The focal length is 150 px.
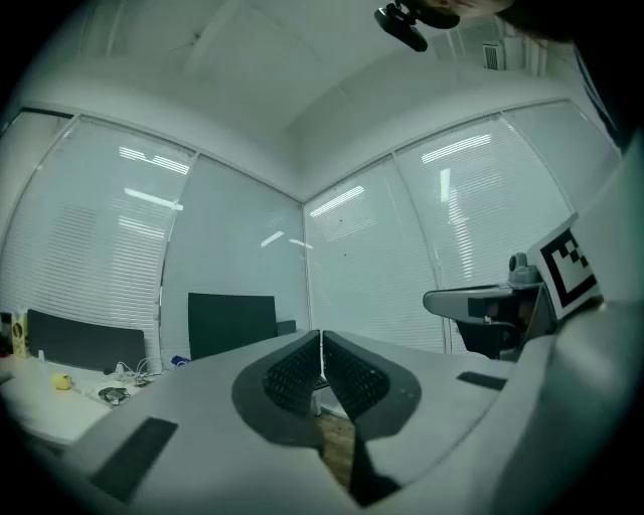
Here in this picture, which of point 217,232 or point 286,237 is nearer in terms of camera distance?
point 217,232

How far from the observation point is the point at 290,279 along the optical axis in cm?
146.7

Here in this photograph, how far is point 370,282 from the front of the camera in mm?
1185

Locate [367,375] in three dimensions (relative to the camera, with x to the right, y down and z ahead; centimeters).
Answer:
(2.2, 5.7, 6.1)

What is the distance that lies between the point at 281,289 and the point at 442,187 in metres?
1.600

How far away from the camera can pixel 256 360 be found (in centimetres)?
6.3

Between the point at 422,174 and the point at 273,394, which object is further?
the point at 422,174

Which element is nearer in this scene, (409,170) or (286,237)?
(409,170)

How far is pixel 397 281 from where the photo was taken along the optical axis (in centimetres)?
105.5

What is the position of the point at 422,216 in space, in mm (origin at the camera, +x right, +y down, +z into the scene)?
(758, -306, 1011)

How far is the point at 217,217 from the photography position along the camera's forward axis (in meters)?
1.035

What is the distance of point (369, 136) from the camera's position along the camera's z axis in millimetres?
1426

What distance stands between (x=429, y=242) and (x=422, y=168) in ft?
2.187

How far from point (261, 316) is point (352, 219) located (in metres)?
1.134

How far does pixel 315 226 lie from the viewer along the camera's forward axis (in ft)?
5.604

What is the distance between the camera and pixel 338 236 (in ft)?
4.825

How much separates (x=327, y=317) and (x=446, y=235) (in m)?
1.198

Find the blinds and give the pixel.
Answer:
[110,232]
